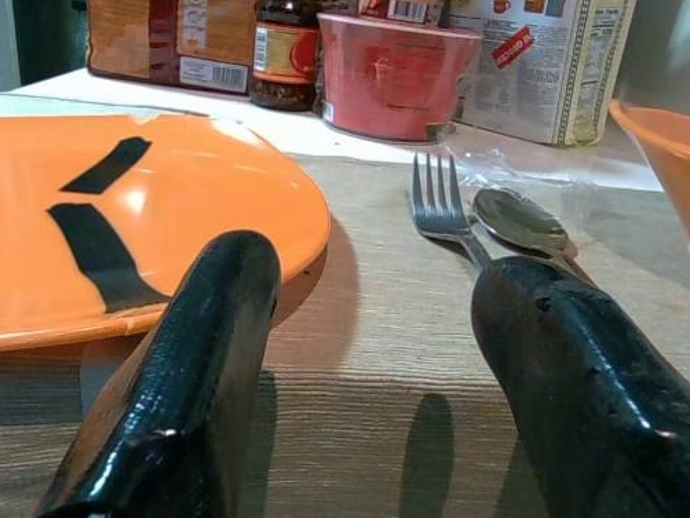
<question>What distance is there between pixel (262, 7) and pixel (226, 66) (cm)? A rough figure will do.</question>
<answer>8 cm</answer>
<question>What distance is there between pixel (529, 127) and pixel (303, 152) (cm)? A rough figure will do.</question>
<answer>24 cm</answer>
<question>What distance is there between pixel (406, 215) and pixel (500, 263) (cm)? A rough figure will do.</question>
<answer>17 cm</answer>
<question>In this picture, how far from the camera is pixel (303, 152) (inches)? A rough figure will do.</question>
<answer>15 in</answer>
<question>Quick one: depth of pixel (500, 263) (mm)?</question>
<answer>101 mm</answer>
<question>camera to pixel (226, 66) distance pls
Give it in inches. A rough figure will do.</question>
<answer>21 in</answer>
